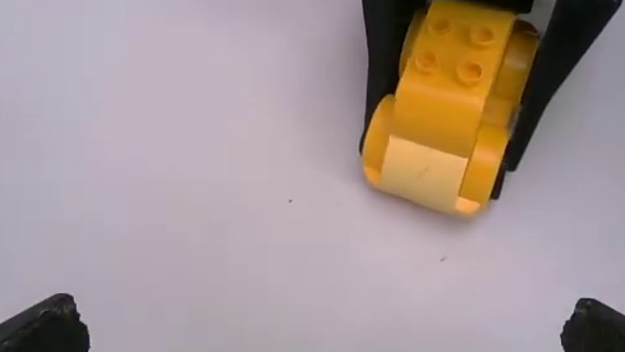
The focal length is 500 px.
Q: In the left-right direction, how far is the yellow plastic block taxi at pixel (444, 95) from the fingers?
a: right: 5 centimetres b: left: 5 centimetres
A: a
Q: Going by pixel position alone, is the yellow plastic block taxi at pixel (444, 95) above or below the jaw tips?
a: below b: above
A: b
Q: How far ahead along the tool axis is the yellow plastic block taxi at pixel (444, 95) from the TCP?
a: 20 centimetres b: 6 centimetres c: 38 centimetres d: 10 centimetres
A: d
